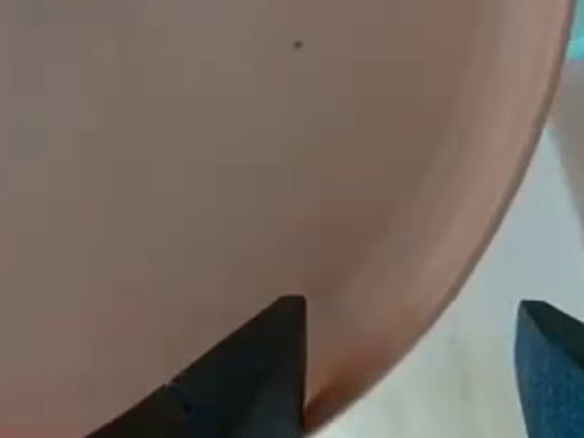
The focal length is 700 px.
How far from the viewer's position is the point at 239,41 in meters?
0.128

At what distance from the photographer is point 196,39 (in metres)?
0.130

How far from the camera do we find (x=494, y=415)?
0.279m

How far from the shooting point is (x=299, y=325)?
97mm

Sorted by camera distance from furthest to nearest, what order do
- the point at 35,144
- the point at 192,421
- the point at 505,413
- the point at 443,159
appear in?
the point at 505,413 > the point at 35,144 > the point at 443,159 > the point at 192,421

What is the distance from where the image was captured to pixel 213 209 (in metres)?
0.132

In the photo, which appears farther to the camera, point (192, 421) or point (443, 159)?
point (443, 159)

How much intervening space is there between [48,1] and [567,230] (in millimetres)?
197

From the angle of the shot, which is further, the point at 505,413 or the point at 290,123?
the point at 505,413

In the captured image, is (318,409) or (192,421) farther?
(318,409)

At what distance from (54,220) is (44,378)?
0.030 metres

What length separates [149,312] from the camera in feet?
0.440

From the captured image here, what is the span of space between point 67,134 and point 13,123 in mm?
11

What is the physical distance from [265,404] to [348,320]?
43mm

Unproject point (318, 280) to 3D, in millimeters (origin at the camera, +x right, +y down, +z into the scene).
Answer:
(5, 11, 125)

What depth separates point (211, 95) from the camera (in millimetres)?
131

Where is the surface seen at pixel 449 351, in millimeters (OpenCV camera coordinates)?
(67, 56, 291)

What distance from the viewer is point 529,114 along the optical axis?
106 mm

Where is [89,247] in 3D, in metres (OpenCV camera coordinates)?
(-0.039, 0.006, 0.138)

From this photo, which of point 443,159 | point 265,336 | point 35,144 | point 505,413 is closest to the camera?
point 265,336

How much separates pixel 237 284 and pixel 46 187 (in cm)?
4.3

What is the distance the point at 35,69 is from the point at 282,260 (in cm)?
6.1

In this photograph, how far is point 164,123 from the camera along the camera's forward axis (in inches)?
5.26
